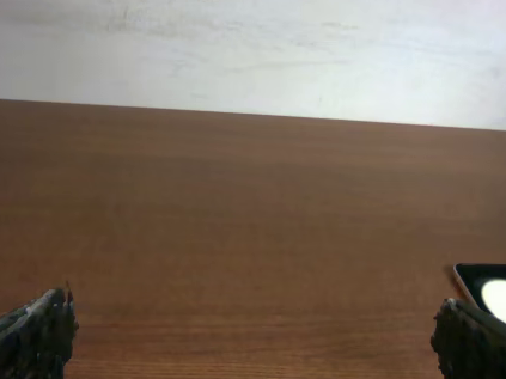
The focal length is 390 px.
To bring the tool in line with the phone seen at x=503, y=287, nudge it right.
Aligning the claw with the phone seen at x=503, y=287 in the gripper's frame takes 0.21 m to the right and 0.16 m down.
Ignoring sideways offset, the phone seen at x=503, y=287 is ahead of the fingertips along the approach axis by 0.19 m.
